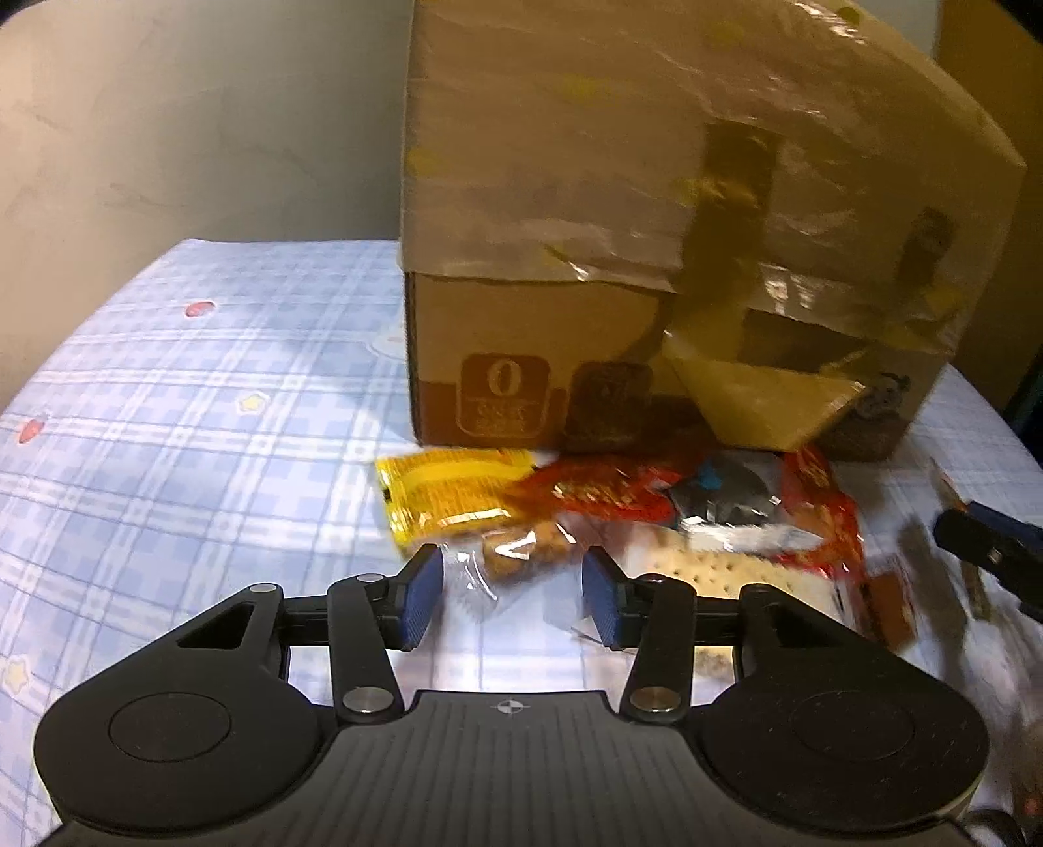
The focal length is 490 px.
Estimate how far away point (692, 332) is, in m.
0.168
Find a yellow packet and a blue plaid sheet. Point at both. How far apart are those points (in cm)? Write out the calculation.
Yellow packet: at (436, 492), depth ≈ 17.9 cm
Blue plaid sheet: at (193, 448), depth ≈ 19.7 cm
Offset across the image ≈ 12.8 cm
Depth offset = 19.7 − 17.9 = 1.8 cm
Distance = √(offset across the image² + depth offset²) = √(12.8² + 1.8²) = 12.9 cm
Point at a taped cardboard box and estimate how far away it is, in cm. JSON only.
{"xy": [744, 210], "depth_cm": 13.6}
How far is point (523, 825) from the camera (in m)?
0.038
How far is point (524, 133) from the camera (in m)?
0.123
